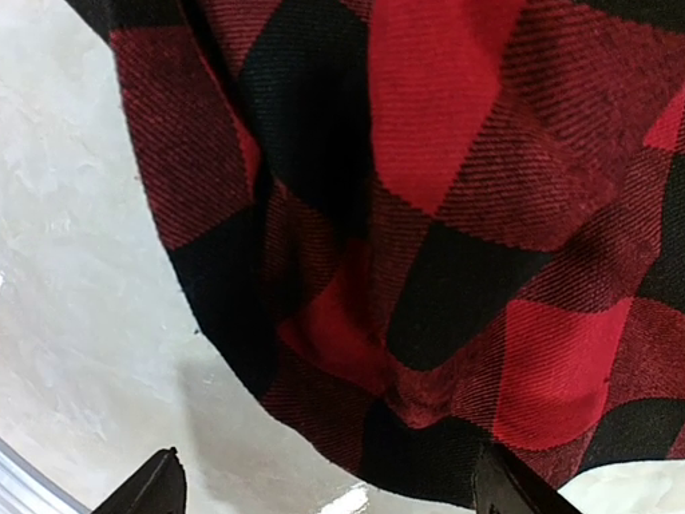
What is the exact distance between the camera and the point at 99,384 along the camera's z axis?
143mm

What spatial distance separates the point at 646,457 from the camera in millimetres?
122

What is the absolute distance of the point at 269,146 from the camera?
0.091 metres

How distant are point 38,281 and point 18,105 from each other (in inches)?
2.34

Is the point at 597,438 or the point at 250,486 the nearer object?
the point at 597,438

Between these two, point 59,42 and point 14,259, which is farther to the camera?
point 14,259

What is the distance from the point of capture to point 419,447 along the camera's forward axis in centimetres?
11.2

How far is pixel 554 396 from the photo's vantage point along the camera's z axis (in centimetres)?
9.5

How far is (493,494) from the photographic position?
0.084 metres

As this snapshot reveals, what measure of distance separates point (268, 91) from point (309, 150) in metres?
0.015

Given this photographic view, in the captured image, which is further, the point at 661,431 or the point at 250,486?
the point at 250,486

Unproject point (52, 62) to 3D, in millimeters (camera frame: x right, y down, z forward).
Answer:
(-82, -55, 103)

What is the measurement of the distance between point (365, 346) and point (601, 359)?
0.059 meters

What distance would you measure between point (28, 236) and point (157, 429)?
80mm

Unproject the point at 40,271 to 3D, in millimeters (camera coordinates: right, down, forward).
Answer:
(-100, 6, 130)

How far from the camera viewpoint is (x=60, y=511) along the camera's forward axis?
18.9cm

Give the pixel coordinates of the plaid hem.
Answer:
(456, 121)

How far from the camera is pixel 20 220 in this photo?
0.406ft
